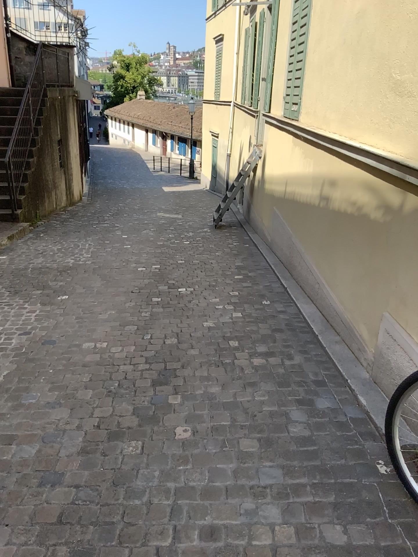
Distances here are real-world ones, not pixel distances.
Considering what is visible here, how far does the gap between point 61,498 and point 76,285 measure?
3.11 metres

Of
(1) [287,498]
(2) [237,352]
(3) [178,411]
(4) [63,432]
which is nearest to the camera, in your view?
(1) [287,498]

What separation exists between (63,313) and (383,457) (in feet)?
9.39

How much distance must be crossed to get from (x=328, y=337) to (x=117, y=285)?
2.34 m

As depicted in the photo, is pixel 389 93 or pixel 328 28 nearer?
pixel 389 93

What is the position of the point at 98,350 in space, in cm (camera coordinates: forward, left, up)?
(331, 80, -52)

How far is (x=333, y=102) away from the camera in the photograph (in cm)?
360

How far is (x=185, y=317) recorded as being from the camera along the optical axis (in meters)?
3.94

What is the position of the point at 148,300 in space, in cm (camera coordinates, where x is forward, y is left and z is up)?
(438, 58, -22)

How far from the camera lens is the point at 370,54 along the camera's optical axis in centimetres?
296

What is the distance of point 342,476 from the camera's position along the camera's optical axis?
2027 millimetres

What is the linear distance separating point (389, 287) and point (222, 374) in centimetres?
114

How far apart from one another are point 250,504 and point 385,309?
1369mm

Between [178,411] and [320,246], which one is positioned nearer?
[178,411]

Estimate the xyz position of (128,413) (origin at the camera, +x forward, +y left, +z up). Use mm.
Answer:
(2512, 440, -738)

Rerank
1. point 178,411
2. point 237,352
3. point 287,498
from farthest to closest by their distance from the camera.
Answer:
point 237,352 → point 178,411 → point 287,498

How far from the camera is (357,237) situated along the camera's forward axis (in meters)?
3.16

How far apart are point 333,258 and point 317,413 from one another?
149cm

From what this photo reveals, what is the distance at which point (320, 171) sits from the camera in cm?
404

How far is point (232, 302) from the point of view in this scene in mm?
4320

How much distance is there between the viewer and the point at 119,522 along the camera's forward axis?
1.81 m

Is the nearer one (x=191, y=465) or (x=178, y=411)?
(x=191, y=465)

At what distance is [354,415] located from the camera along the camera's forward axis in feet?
8.09
